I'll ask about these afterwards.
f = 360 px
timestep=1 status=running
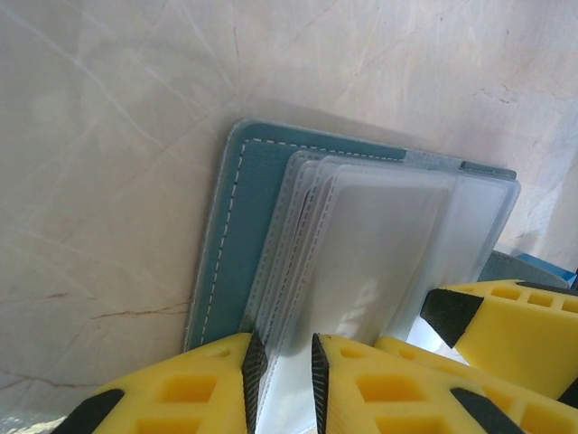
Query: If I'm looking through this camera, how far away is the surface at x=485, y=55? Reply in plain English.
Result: Measured from the camera, the surface at x=485, y=55 is 11.9 cm away.
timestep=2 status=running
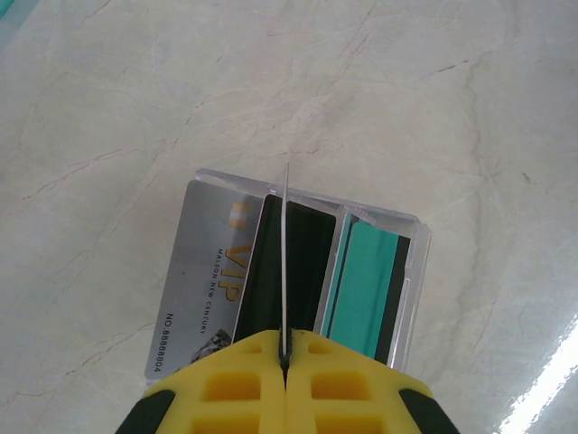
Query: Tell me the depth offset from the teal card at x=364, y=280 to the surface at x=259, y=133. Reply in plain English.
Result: The surface at x=259, y=133 sits deeper in the scene than the teal card at x=364, y=280, by 4.8 cm.
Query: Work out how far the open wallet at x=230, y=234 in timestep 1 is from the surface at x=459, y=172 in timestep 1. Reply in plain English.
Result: Measured point to point, the open wallet at x=230, y=234 in timestep 1 and the surface at x=459, y=172 in timestep 1 are 9.4 cm apart.
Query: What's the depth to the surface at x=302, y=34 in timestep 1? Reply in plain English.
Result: The estimated depth of the surface at x=302, y=34 in timestep 1 from the camera is 7.2 cm.
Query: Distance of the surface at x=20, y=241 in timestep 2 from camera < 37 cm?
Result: Yes
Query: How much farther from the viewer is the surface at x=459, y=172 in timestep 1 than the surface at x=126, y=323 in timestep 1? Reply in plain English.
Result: Seen from the camera, the surface at x=459, y=172 in timestep 1 lies further off than the surface at x=126, y=323 in timestep 1 by about 5.6 cm.
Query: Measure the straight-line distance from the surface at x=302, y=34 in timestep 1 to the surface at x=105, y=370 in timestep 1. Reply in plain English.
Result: As the crow flies, the surface at x=302, y=34 in timestep 1 to the surface at x=105, y=370 in timestep 1 is 8.1 cm.
